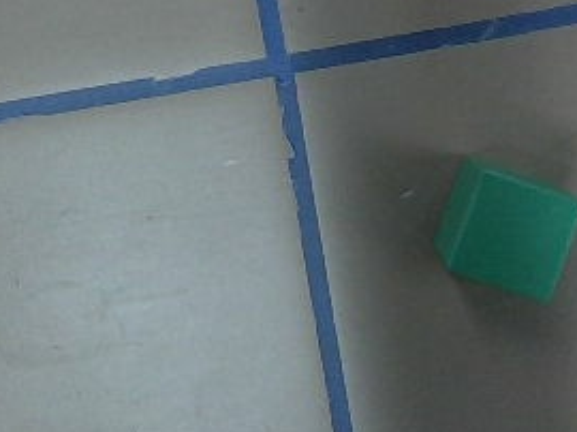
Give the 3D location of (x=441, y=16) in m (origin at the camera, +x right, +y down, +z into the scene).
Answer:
(0.075, -0.098, 0.480)

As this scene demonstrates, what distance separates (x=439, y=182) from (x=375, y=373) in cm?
10.4

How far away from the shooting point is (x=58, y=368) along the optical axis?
1.702ft

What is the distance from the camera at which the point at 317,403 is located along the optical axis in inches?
20.48

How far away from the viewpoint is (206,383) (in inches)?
20.44

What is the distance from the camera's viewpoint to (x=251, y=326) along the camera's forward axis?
51.3cm

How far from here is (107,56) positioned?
0.486m

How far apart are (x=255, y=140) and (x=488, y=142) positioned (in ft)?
0.380

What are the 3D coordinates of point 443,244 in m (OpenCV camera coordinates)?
(0.075, 0.014, 0.484)

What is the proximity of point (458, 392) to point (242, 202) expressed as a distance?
14.8 cm

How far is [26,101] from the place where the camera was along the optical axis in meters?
0.491

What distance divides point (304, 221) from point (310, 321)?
5.2cm

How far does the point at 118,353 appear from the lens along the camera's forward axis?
51.7cm

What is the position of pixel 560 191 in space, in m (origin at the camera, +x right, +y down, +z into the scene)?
(0.136, -0.013, 0.496)

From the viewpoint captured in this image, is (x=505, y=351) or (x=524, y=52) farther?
(x=505, y=351)

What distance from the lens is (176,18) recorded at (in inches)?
18.96

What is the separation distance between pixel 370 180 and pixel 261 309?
8.6cm

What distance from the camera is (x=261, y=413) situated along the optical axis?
1.713 ft

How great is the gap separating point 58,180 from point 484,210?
21.1 centimetres
